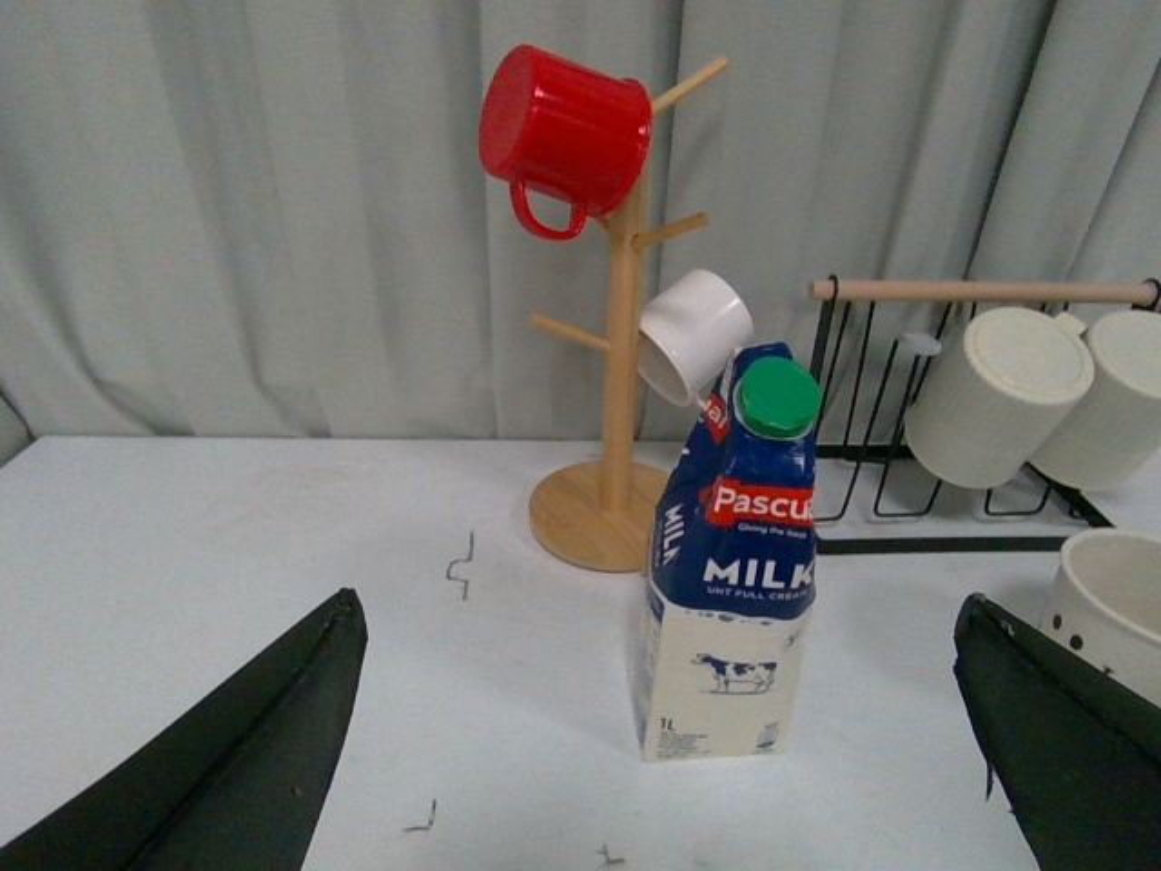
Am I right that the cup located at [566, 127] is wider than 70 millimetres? yep
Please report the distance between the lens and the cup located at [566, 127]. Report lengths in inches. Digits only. 14
